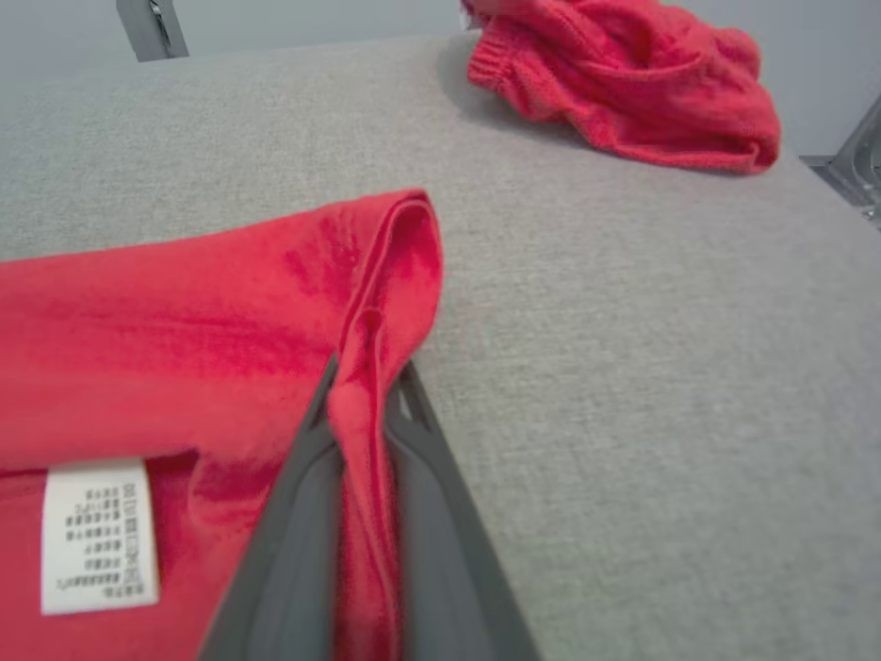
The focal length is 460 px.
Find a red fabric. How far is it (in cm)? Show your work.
Pixel: (617, 67)
Opposite edges: (469, 62), (767, 94)
Span in the image = √((767 − 469)² + (94 − 62)²) = 300 px
Actual span ≈ 13.0 cm
Depth = focal length × actual span / span in the image = 460 × 13.0 / 300 = 19.9 cm
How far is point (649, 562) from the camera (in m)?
0.11
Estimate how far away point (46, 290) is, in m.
0.13
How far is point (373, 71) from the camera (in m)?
0.27
